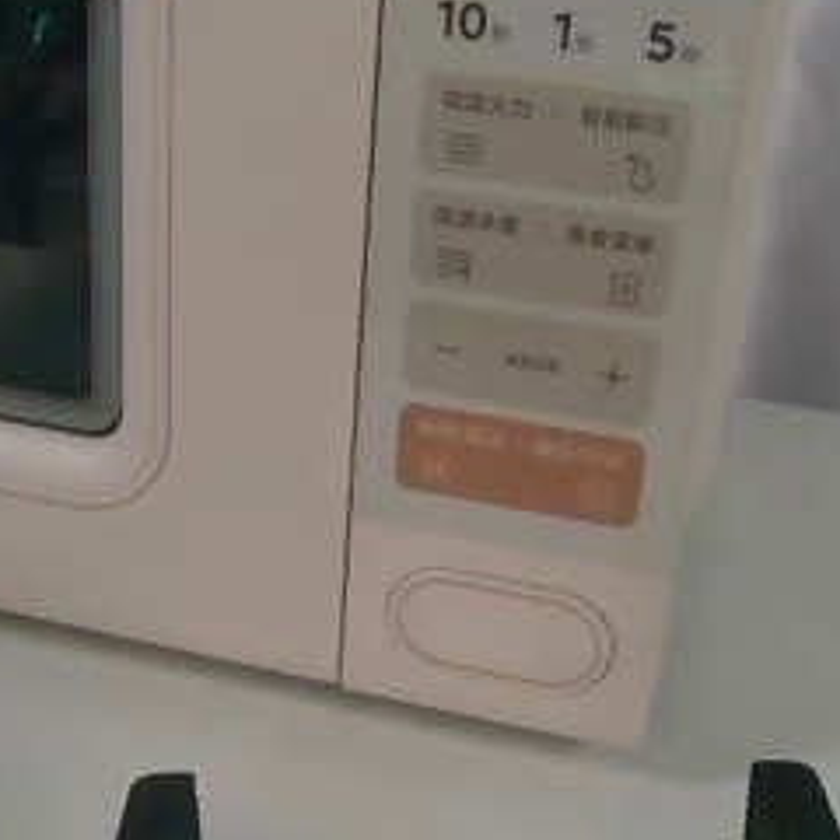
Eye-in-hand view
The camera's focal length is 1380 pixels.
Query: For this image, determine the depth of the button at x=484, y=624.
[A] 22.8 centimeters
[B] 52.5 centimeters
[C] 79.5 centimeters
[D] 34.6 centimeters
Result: [D]
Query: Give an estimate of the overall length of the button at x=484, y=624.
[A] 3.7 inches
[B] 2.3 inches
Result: [B]
